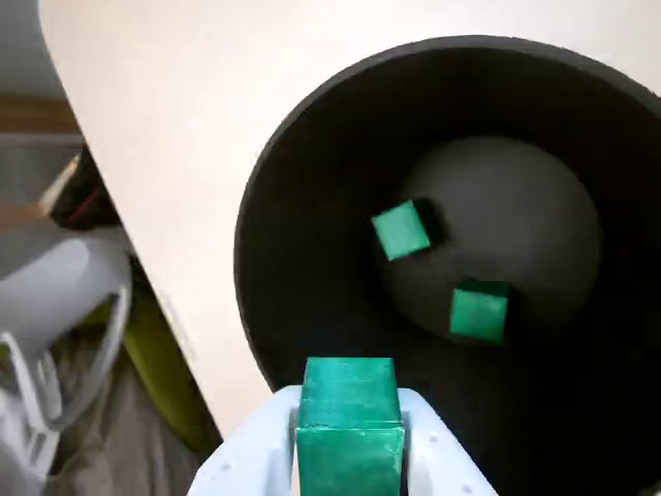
distance from camera to the black pot at (294, 311)? Round it. Don't use digits.
=> eighteen centimetres
Which is farther away in this picture, the spot at pixel (497, 213) or the spot at pixel (331, 36)?
=> the spot at pixel (331, 36)
I need to know if the spot at pixel (269, 349) is closer than 12 centimetres to the camera. (Y/N)
=> N
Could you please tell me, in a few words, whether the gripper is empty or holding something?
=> Holding something
Which one is deeper in the image, the spot at pixel (405, 250) or the spot at pixel (499, 456)?
=> the spot at pixel (405, 250)
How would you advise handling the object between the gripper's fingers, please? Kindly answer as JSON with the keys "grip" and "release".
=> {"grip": "keep a steady, moderate hold on opposite sides", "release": "move fully over the container's opening, lower gently, then open the fingers"}
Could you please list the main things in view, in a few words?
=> Green blocks, a black round container, a pale tabletop, white gripper fingers
